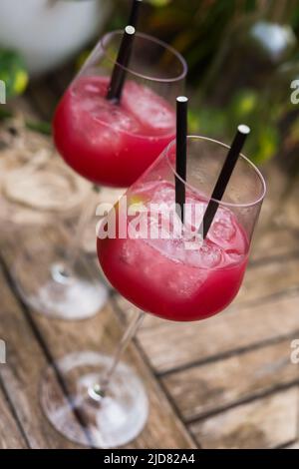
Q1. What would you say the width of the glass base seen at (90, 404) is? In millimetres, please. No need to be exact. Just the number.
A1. 82

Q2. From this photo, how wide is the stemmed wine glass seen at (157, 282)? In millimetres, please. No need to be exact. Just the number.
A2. 82

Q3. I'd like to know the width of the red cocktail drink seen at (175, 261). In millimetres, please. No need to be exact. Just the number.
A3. 90

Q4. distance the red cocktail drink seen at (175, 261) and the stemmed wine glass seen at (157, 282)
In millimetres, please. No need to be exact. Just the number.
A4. 19

